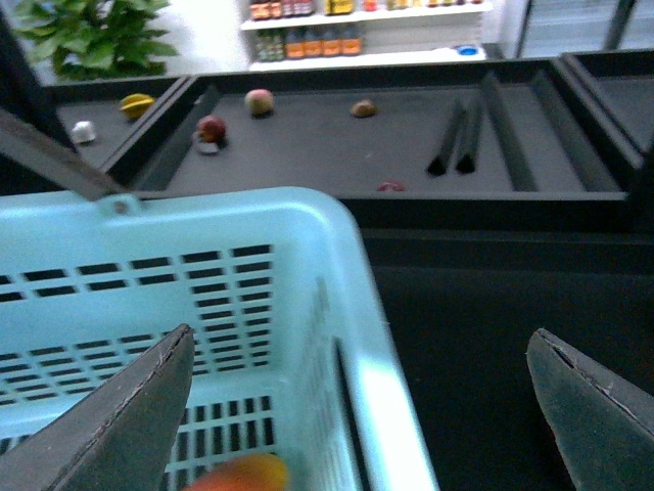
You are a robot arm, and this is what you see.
A straight line from the surface at (174, 363) to the surface at (30, 262) would be 19.3 centimetres long.
Behind the surface at (113, 408), at a greater camera distance, sits the surface at (30, 262), by 15.5 centimetres.
The surface at (315, 275) sits 23.8 centimetres from the camera.
Of the surface at (383, 434) and the surface at (174, 363), the one in front from the camera's view is the surface at (174, 363).
Of the surface at (99, 436) and the surface at (270, 416), the camera is farther from the surface at (270, 416).
The straight-line distance between the surface at (383, 434) and the surface at (315, 275) is 10.6 centimetres.
